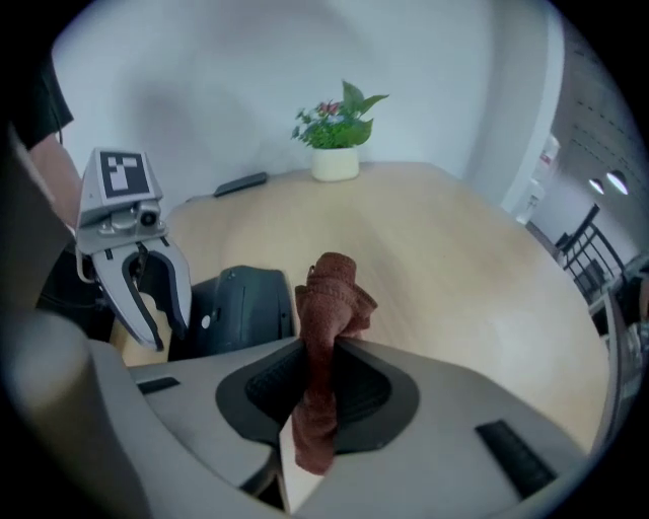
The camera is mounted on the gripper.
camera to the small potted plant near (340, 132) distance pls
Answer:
About 27.0 centimetres.
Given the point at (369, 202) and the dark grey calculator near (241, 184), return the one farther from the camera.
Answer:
The dark grey calculator near (241, 184).
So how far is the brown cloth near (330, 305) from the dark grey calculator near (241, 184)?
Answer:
About 40.4 centimetres.
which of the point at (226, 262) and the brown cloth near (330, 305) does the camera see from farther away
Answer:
The point at (226, 262).
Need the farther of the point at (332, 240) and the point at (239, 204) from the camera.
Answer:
The point at (239, 204).
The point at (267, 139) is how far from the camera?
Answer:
About 34.0 centimetres.
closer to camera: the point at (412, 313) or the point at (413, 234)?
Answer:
The point at (412, 313).
